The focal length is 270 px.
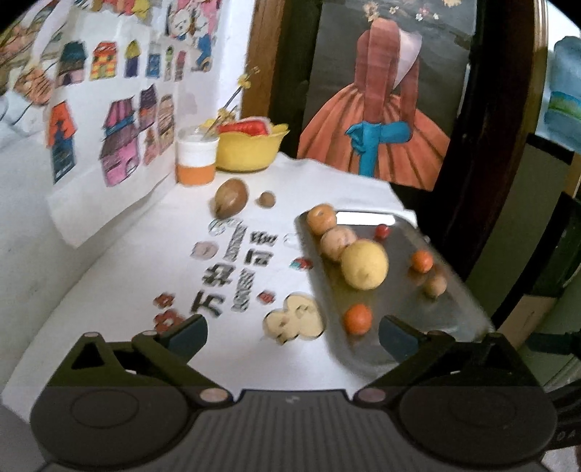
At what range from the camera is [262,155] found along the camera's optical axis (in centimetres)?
56.6

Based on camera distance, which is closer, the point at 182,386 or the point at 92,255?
the point at 182,386

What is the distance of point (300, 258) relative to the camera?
35.6 centimetres

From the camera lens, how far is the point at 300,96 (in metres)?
0.829

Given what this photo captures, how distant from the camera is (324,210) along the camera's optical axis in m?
0.398

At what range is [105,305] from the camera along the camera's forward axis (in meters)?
0.229

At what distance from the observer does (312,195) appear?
0.542m

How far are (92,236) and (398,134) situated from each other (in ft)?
3.299

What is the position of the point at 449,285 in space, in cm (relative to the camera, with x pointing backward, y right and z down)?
(-33.4, 22.0, 4.7)

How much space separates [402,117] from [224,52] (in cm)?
66.6

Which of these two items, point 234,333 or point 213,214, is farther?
point 213,214

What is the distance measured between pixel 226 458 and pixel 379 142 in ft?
3.450

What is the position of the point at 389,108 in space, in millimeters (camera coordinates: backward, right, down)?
(-844, 354, -529)

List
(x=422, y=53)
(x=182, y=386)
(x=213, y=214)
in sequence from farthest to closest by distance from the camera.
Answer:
(x=422, y=53) → (x=213, y=214) → (x=182, y=386)

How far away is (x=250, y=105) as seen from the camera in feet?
2.165

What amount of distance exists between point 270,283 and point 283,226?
0.136m

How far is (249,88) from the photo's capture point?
2.073 feet

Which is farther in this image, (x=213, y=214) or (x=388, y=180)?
(x=388, y=180)

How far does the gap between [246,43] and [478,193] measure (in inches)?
39.01

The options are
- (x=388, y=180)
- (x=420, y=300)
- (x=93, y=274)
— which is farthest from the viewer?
(x=388, y=180)

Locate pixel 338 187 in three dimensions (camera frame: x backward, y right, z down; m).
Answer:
(-0.606, 0.104, -0.150)

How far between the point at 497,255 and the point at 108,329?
1054 mm

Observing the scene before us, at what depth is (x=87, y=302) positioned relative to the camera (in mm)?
222
